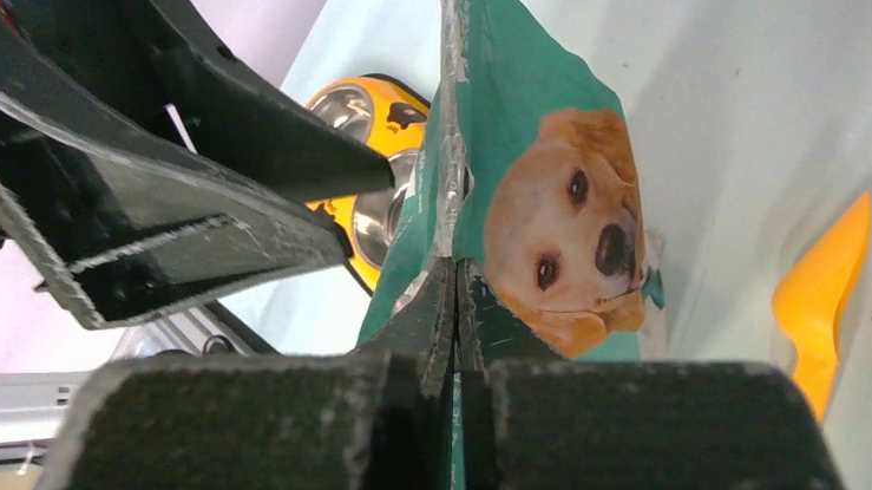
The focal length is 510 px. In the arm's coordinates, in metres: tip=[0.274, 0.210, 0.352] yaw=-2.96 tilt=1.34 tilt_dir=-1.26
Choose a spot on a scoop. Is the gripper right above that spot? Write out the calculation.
Scoop: at (811, 295)
Spot straight below the gripper: (655, 374)
Gap right in the image ~ 0.117 m
Gap up in the image ~ 0.040 m
Image right, in the arm's axes = (cos(yaw), sin(yaw)) = (cos(-2.96), sin(-2.96)) = (-0.984, -0.181)
Image up, in the arm's axes = (-sin(yaw), cos(yaw)) = (0.181, -0.984)
Move = gap right * image right + gap up * image up = 0.117 * (-0.984, -0.181) + 0.040 * (0.181, -0.984) = (-0.108, -0.061) m
Target = tip + move = (0.274, 0.210) + (-0.108, -0.061) = (0.166, 0.149) m
Length of the move = sqrt((-0.108)**2 + (-0.061)**2) = 0.124 m
Lined up (within 0.02 m)? 0.124 >= 0.02, so no
